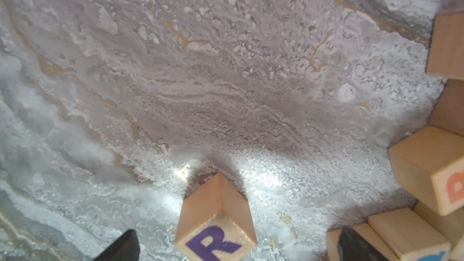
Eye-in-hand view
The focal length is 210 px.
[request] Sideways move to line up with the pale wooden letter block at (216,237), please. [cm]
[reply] left by 1.1 cm
